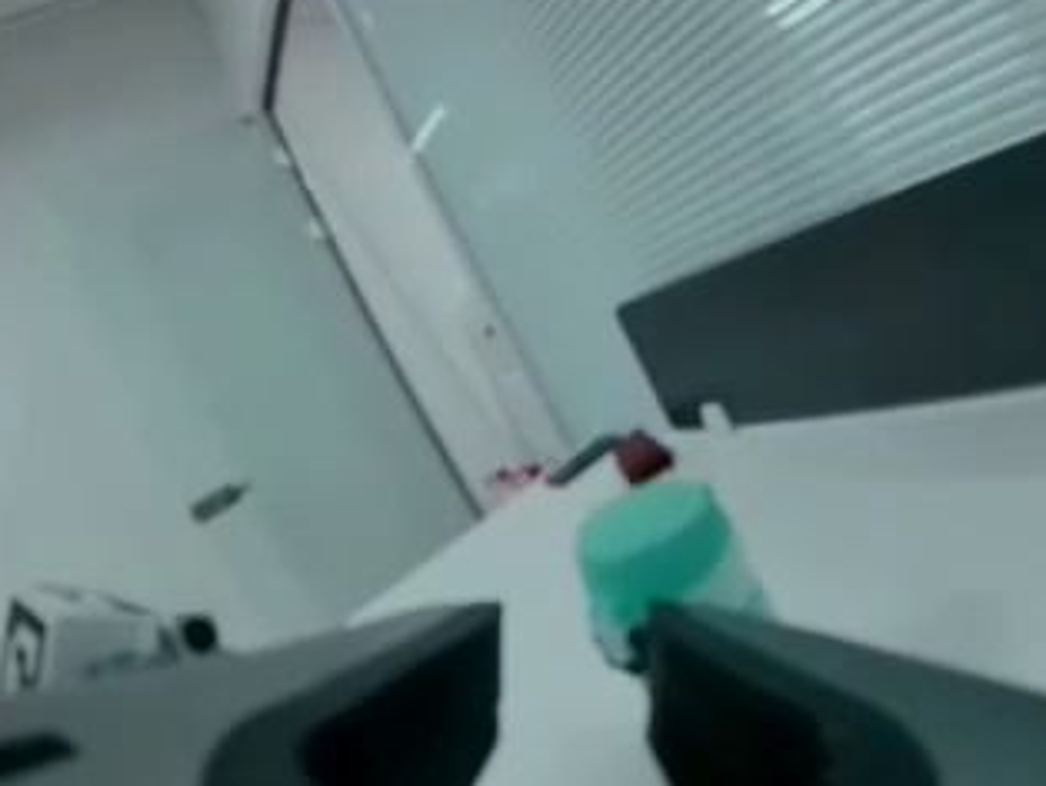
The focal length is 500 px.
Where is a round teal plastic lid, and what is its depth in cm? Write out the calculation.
Location: (657, 537)
Endpoints: (584, 584), (718, 509)
Size in pixels = √((718 − 584)² + (584 − 509)²) = 154 px
True size ≈ 5.2 cm
Depth = focal length × true size ÷ size in pixels = 500 × 5.2 ÷ 154 = 16.9 cm
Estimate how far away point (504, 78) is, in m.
0.811
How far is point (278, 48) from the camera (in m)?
1.539
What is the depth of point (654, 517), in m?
0.170
